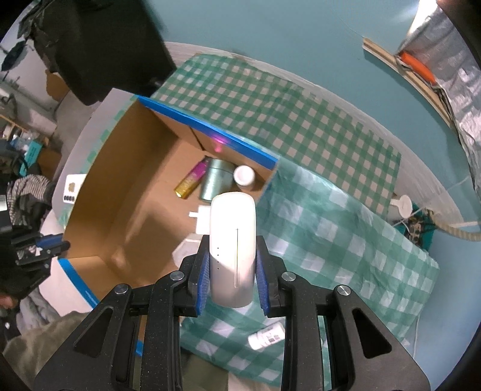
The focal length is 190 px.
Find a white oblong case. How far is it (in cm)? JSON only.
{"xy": [233, 246], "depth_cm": 9.8}
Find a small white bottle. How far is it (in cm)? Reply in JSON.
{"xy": [266, 335], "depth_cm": 22.1}
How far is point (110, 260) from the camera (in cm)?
29.3
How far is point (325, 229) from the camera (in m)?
0.266
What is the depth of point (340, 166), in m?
0.612
